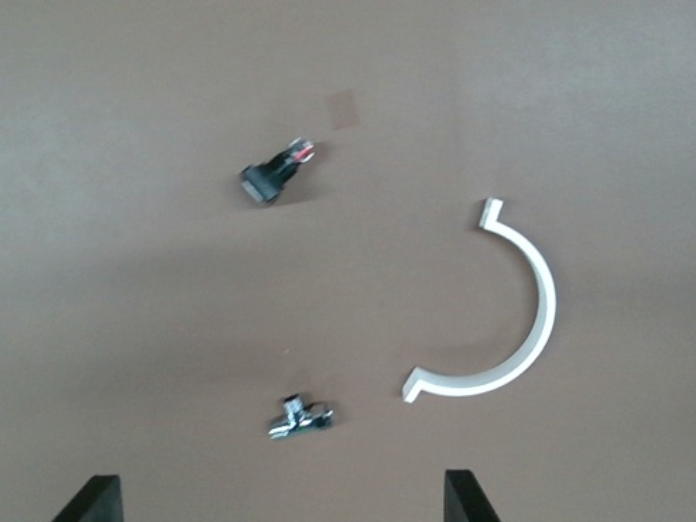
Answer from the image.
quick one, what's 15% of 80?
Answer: It's 12.
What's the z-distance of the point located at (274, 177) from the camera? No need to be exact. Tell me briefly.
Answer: 447 millimeters.
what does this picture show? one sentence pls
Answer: A view past two dark gripper fingers onto a plain surface with a white curved strip and two small parts lying apart from each other.
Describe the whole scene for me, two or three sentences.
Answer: A plain grey-brown surface has three separate items on it: a small dark part with a shiny end, a small shiny metal piece, and a white curved strip with bent ends. Two dark gripper fingers poke in at the bottom edge. Nothing is being held in view.
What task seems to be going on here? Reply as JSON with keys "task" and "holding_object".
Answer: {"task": "possibly picking up small parts from a flat surface", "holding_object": false}
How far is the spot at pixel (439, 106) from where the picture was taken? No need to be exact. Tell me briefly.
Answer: Maybe 466 millimeters.
